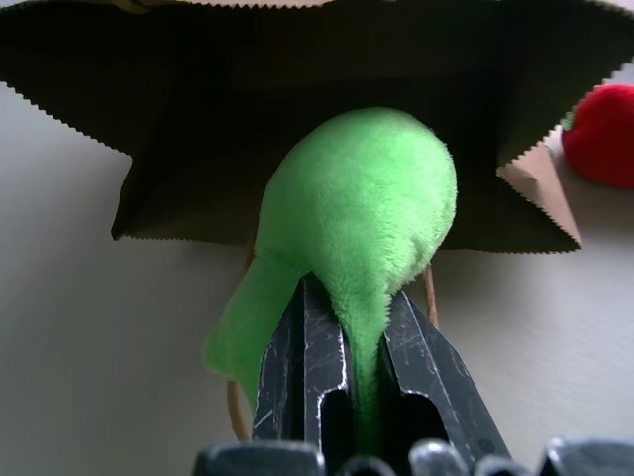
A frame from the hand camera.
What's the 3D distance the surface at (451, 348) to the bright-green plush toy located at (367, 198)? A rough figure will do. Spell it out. thirty-five millimetres
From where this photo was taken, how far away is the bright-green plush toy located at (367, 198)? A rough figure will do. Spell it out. eighty-four millimetres
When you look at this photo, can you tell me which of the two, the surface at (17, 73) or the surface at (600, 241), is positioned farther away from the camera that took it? the surface at (600, 241)
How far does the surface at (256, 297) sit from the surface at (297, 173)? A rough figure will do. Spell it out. thirty-six millimetres
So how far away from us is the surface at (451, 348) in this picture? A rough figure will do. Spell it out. sixty-six millimetres
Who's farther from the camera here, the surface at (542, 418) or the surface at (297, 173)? the surface at (542, 418)
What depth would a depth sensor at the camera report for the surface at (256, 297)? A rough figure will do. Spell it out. one hundred eight millimetres
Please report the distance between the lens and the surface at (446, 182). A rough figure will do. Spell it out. one hundred millimetres
